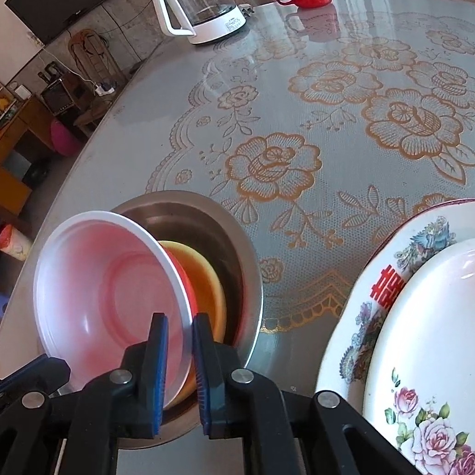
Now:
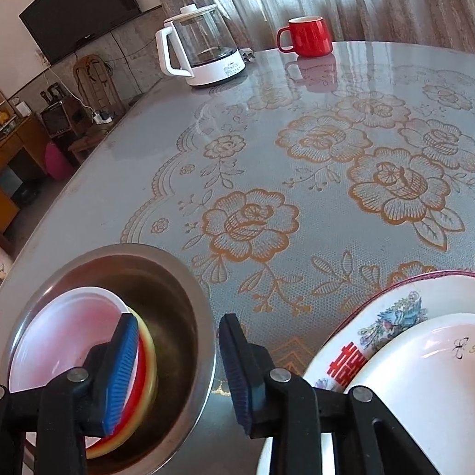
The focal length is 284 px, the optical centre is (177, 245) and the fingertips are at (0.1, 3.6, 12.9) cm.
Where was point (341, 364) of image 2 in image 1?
[382, 287]
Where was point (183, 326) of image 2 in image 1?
[223, 268]
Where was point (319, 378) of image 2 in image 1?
[363, 302]
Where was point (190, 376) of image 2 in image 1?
[237, 314]
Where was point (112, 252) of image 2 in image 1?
[141, 203]
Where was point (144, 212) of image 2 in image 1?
[165, 166]
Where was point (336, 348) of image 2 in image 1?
[375, 273]
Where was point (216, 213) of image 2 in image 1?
[238, 159]
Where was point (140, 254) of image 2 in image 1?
[172, 200]
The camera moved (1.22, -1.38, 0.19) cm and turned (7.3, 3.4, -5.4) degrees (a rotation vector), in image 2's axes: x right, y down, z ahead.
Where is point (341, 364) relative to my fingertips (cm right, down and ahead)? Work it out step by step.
In image 1: (382, 287)
Lens distortion: too large to triangulate
Depth ≈ 11.3 cm
Right of the camera ≈ 8.0 cm
Down from the camera ≈ 5.8 cm
Offset = (right, down, depth) − fingertips = (8.0, 5.8, 11.3) − (0.1, 3.6, 12.9) = (7.9, 2.2, -1.6) cm
Would closing now pinch that exact spot? no
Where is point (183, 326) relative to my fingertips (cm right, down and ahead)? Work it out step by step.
In image 1: (223, 268)
Lens distortion: too large to triangulate
Depth ≈ 16.5 cm
Right of the camera = (x − centre x) × depth / focal length = (183 − 177) × 16.5 / 284 = 0.3 cm
Down from the camera = (y − centre y) × depth / focal length = (326 − 245) × 16.5 / 284 = 4.7 cm
Offset = (right, down, depth) − fingertips = (0.3, 4.7, 16.5) − (0.1, 3.6, 12.9) = (0.2, 1.1, 3.6) cm
Would closing now pinch that exact spot? no
